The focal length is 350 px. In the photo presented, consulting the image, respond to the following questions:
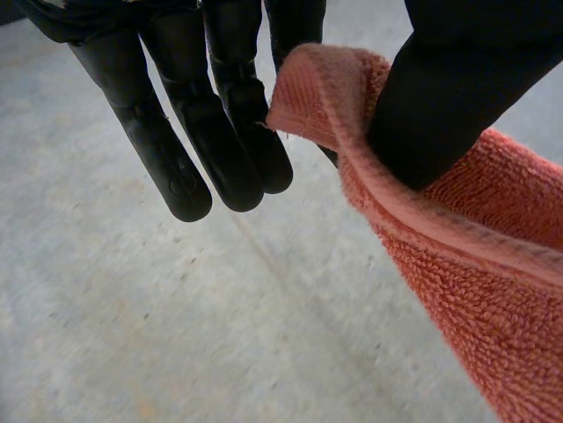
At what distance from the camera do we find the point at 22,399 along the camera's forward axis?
620 millimetres

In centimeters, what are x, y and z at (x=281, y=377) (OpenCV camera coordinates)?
(-0.1, 31.0, 65.5)

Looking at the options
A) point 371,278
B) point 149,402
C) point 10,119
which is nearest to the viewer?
point 149,402

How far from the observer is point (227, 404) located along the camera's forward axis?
630 millimetres

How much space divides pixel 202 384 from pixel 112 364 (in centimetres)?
17.8

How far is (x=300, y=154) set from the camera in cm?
88.8

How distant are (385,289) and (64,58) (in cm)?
109.5

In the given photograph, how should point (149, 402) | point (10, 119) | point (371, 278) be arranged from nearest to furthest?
point (149, 402) < point (371, 278) < point (10, 119)

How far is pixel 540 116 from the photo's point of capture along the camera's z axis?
984 mm

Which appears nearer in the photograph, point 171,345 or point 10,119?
point 171,345

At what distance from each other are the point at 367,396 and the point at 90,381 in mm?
519

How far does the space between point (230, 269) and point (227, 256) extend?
29mm

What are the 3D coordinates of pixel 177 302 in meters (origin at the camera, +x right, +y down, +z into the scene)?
(-0.216, 0.181, 0.708)

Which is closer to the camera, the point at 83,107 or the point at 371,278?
the point at 371,278

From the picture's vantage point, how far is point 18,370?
0.640 meters

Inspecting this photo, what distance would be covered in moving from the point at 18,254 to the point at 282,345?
1.960 feet

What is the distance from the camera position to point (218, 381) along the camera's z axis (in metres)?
0.647

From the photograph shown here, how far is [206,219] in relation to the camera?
79.0 cm

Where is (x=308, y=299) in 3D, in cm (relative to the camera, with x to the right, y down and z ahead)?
(5.4, 17.7, 72.4)

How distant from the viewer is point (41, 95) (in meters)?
0.941

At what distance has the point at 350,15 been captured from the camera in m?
1.133

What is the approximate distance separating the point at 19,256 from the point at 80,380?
304 mm

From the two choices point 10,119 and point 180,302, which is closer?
point 180,302
